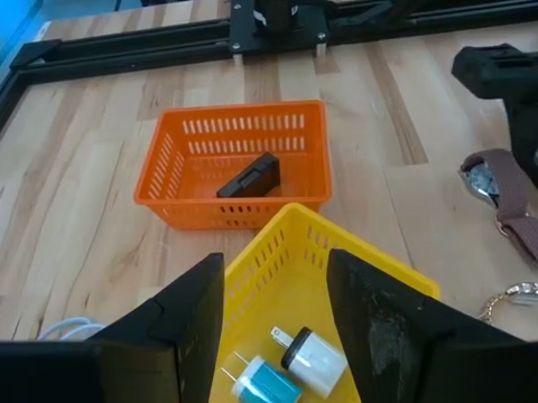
Measured along the approach axis, the fingertips are short of the orange tray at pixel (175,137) by 0.26 metres.
The left/right displacement of the orange tray relative to the tool tip is 0.08 metres to the left.
